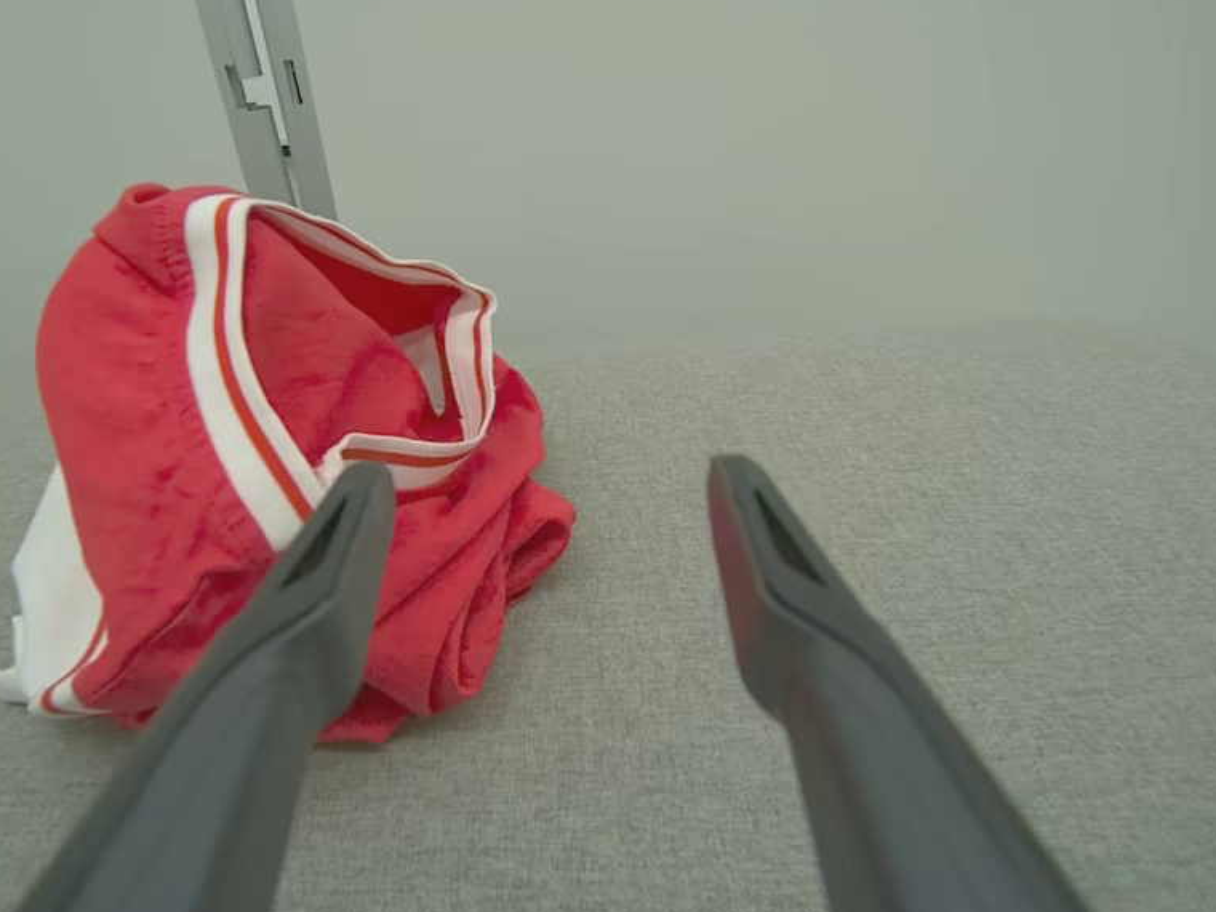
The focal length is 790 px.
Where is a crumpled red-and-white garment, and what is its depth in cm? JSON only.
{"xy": [188, 423], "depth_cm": 18.6}
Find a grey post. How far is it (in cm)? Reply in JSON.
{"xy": [258, 40], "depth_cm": 66.5}
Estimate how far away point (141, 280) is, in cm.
21.2
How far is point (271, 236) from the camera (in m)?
0.224
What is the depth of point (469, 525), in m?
0.235
